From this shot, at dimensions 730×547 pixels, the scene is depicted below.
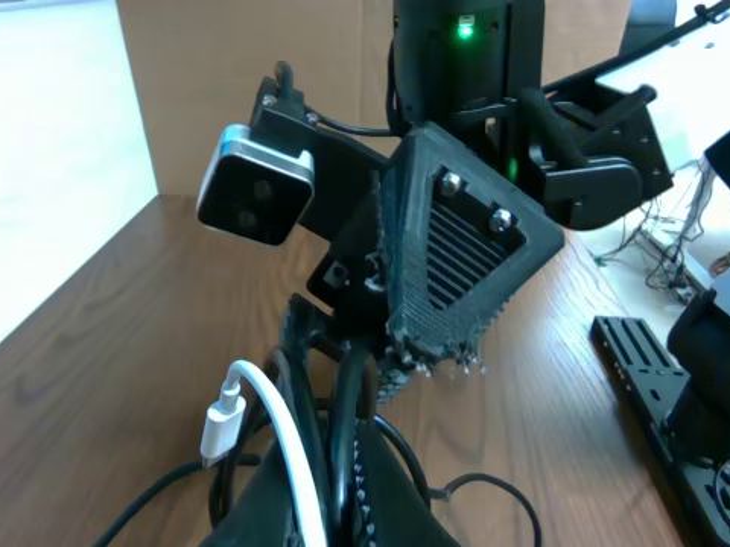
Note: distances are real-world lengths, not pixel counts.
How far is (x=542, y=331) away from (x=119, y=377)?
1.702ft

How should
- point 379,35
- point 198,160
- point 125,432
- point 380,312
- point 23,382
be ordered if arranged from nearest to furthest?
point 380,312
point 125,432
point 23,382
point 379,35
point 198,160

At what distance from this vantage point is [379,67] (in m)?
0.825

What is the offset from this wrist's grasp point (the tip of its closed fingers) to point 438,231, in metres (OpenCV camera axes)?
(0.030, -0.047, 0.062)

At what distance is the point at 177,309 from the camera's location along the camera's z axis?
2.156 feet

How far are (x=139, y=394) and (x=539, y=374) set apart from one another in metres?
0.448

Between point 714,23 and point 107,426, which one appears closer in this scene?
point 714,23

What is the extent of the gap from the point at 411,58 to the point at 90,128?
693 mm

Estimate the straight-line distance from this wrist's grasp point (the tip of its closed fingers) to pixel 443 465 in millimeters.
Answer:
406

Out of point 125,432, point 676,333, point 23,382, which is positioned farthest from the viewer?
point 23,382

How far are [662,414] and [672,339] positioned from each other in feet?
0.338

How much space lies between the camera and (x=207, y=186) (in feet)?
0.649

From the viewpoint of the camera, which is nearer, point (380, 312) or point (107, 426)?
point (380, 312)

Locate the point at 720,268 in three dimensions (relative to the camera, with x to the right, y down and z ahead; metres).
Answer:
(1.424, -0.021, 2.074)

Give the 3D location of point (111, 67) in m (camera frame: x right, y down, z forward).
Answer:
(-0.422, -0.343, 0.790)

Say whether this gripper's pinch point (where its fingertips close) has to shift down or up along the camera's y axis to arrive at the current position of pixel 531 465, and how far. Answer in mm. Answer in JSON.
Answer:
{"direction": "down", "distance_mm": 146}

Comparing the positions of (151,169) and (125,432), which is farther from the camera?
(151,169)

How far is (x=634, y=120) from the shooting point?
25.4 cm

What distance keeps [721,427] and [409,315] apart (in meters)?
0.416

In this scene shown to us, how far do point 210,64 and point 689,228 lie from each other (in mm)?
2567

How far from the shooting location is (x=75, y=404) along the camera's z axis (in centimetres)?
50.3

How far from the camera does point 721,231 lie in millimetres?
2600

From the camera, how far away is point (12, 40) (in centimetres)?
57.2

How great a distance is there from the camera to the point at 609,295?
727 mm

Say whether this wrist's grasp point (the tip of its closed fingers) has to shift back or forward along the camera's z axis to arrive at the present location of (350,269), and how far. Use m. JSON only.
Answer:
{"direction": "forward", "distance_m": 0.128}

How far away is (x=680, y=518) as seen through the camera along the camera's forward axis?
0.433m

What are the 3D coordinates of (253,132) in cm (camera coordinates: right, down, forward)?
(-4.6, -5.7, 19.9)
